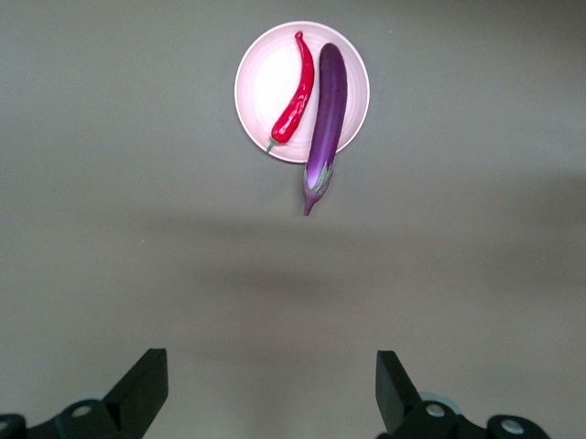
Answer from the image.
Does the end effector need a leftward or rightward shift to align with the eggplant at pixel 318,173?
right

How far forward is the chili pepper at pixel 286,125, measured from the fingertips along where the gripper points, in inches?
14.5 in

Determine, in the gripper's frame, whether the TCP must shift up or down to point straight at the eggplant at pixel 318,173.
up

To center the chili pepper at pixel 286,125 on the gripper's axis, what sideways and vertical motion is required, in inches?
0.2 in to the left / 6.8 in up

